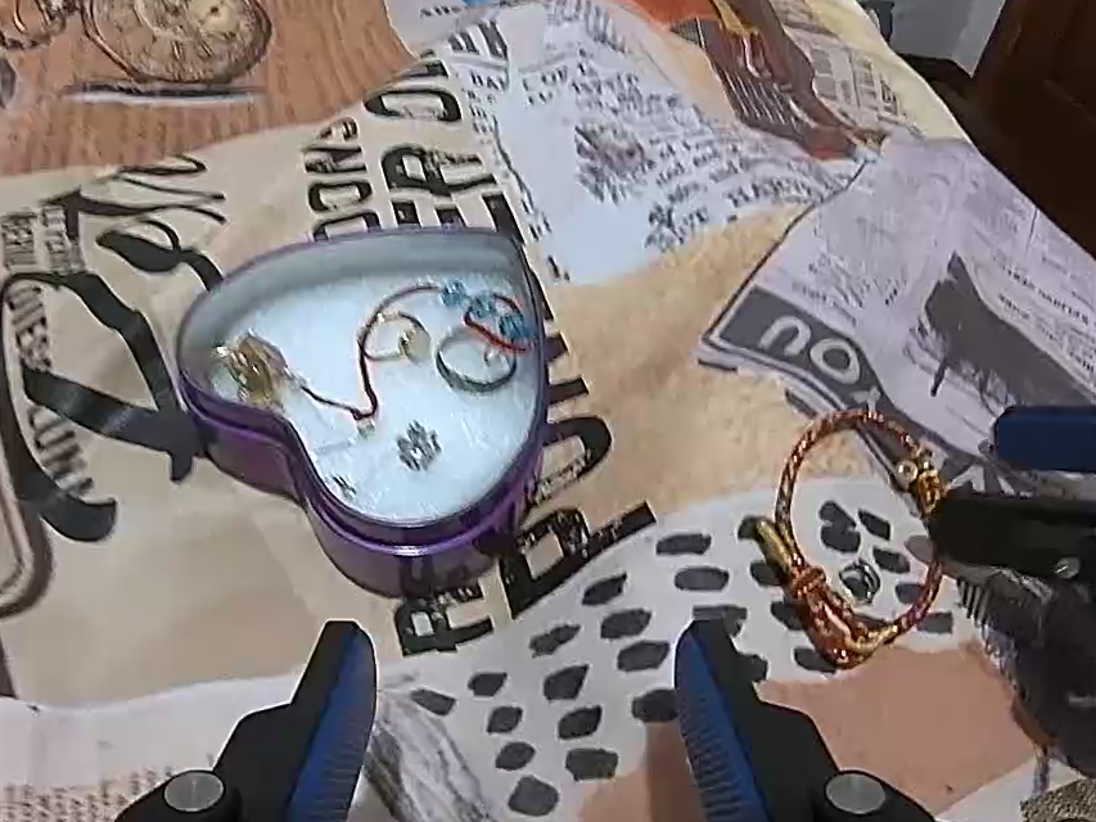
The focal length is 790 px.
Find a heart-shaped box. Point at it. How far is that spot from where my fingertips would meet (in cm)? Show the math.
Where the fingertips would meet: at (526, 650), depth ≈ 13.1 cm
Heart-shaped box: at (407, 454), depth ≈ 19.2 cm
Ahead = object depth − fingertip depth = 19.2 − 13.1 = 6.1 cm
Right of the fingertips ≈ -2.9 cm
Down from the fingertips ≈ -3.2 cm
Distance = √(ahead² + right² + down²) = √(6.1² + (-2.9)² + (-3.2)²) = 7.5 cm
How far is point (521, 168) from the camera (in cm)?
29.1
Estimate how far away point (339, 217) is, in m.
0.260
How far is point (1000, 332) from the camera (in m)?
0.270
